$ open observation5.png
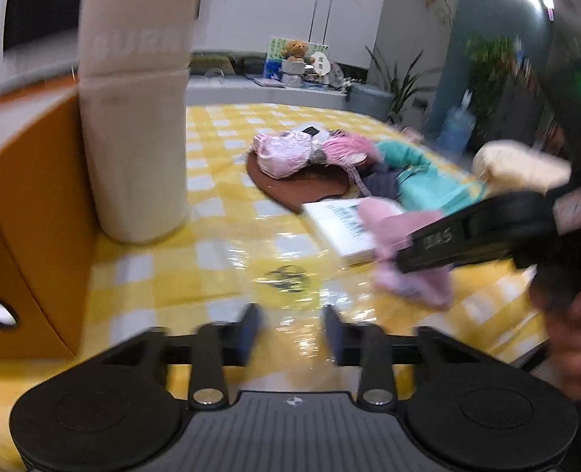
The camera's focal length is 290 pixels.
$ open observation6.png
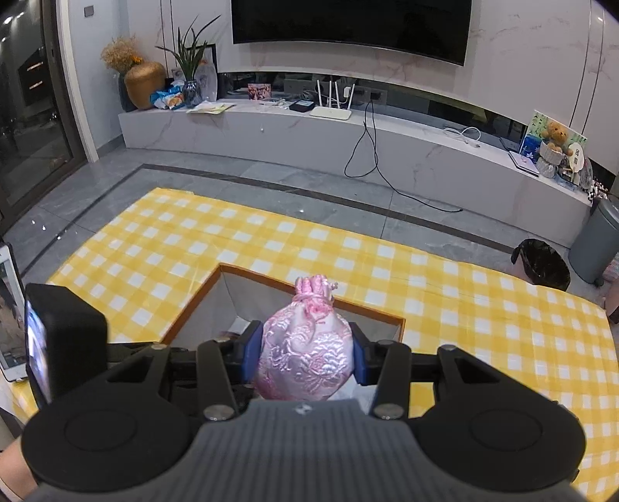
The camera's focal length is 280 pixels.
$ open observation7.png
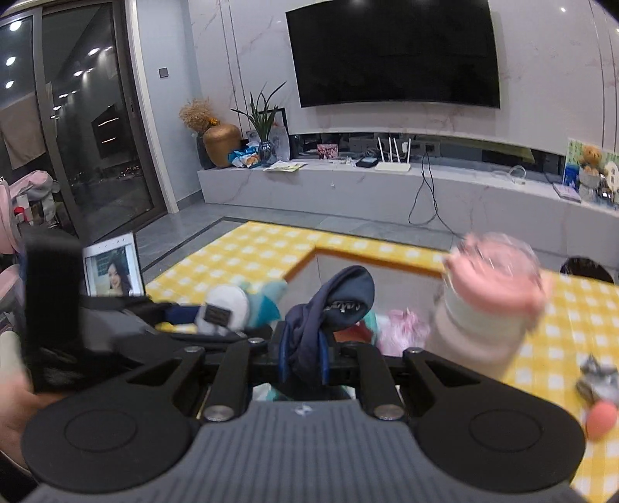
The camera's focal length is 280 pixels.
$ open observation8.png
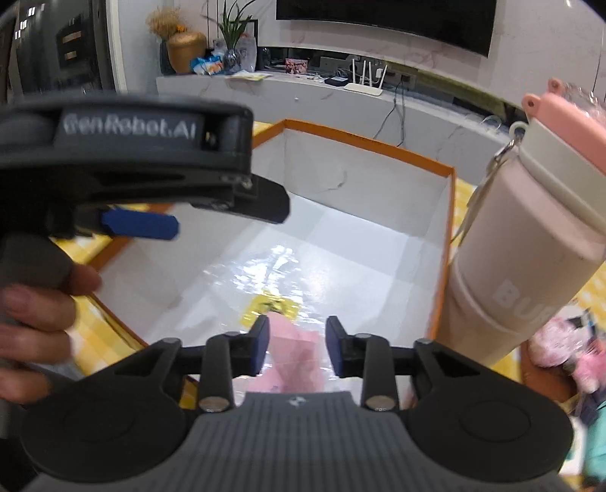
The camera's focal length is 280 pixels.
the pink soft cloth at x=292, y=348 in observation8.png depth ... 24 centimetres.
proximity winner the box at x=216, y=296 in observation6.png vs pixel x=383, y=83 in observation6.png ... The box at x=216, y=296 in observation6.png.
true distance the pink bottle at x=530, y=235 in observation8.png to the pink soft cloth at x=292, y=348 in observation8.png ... 20 centimetres.
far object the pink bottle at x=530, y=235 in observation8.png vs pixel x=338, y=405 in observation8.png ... The pink bottle at x=530, y=235 in observation8.png.
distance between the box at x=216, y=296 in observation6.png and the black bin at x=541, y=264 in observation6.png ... 99 centimetres.
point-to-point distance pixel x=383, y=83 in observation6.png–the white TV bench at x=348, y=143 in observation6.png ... 40 centimetres.
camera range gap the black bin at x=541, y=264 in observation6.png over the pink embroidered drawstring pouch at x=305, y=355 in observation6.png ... 63 centimetres.
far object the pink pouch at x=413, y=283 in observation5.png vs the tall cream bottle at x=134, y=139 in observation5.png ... The pink pouch.
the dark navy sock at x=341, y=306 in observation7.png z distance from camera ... 12 centimetres.
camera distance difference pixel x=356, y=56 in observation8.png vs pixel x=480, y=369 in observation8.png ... 126 centimetres.
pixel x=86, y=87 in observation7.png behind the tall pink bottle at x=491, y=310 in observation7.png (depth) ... 135 centimetres.
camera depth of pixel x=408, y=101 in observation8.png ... 124 centimetres.
